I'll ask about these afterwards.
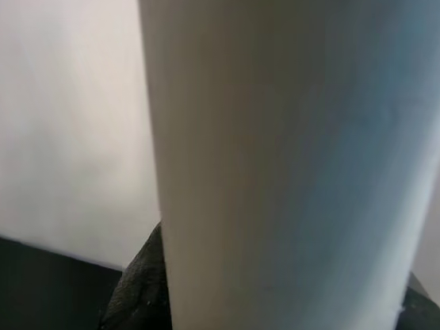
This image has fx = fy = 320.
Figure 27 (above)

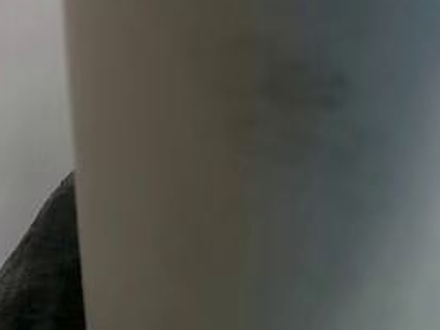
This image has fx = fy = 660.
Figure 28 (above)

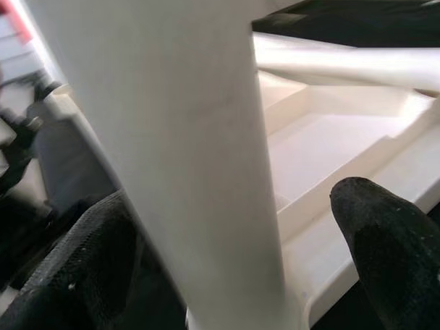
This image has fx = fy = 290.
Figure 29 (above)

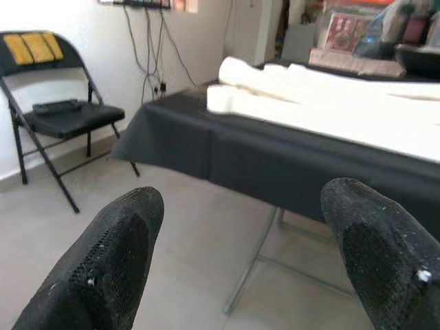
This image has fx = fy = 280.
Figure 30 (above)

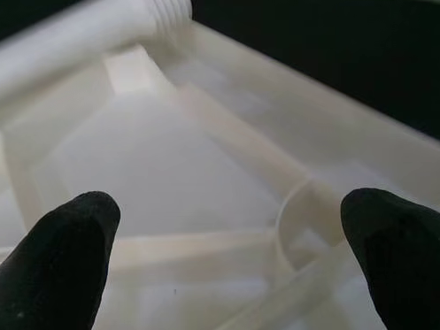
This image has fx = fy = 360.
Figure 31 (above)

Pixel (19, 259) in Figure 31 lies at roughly 6.4 cm from the camera.
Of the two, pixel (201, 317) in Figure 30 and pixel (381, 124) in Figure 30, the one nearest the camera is pixel (381, 124) in Figure 30.
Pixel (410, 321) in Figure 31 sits 7.4 cm from the camera.
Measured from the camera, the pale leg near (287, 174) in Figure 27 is 5.0 cm away.
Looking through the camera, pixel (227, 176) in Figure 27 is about 5.2 cm away.
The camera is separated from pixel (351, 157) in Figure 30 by 39.4 cm.
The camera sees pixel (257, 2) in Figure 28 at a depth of 4.8 cm.
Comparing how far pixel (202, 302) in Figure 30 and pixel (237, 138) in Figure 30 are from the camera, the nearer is pixel (237, 138) in Figure 30.
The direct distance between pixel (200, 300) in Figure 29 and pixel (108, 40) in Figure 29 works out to 7.2 cm.
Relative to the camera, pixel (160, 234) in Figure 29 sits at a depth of 7.4 cm.
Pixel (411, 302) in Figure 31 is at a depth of 7.3 cm.
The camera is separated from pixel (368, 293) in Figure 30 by 7.2 cm.
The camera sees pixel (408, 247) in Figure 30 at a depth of 6.1 cm.
